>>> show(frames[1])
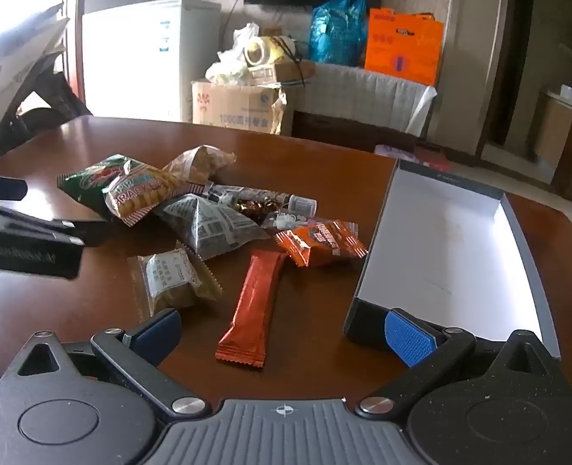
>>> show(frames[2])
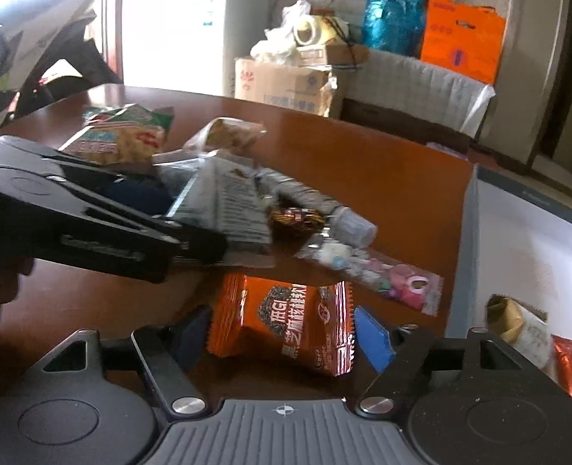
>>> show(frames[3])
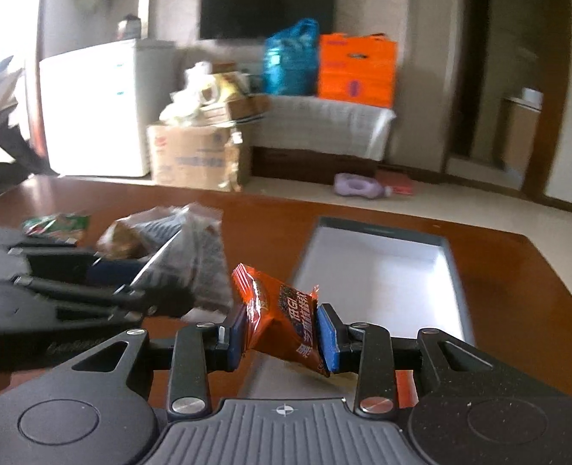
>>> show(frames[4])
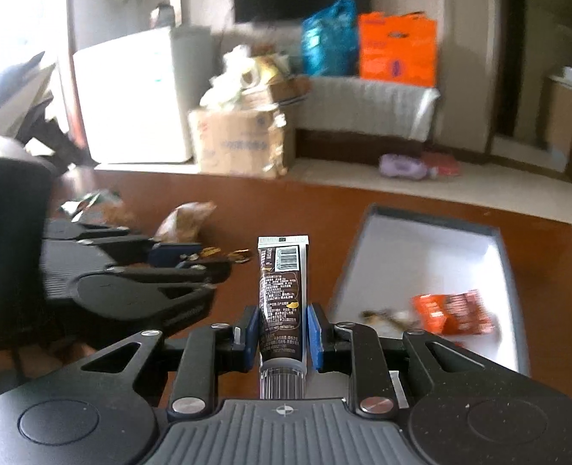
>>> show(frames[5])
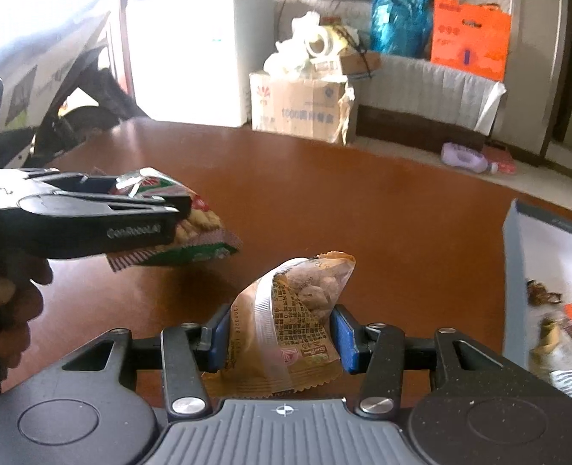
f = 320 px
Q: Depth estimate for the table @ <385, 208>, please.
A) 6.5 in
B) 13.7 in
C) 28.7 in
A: B
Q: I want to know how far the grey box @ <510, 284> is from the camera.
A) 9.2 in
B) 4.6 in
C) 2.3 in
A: A
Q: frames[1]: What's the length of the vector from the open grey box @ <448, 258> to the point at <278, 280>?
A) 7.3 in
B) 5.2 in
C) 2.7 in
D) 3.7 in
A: A
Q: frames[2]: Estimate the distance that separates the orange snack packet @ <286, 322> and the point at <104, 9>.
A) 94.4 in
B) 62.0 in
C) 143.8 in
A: A
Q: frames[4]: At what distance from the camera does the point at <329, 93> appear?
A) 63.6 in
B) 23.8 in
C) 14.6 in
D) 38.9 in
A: A
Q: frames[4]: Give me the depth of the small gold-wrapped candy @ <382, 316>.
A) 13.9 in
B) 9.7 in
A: B
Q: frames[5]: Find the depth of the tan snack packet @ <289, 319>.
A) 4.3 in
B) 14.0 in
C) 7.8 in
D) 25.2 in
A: A
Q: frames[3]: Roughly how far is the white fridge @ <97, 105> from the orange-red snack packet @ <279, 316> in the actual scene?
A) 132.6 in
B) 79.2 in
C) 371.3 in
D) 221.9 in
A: B
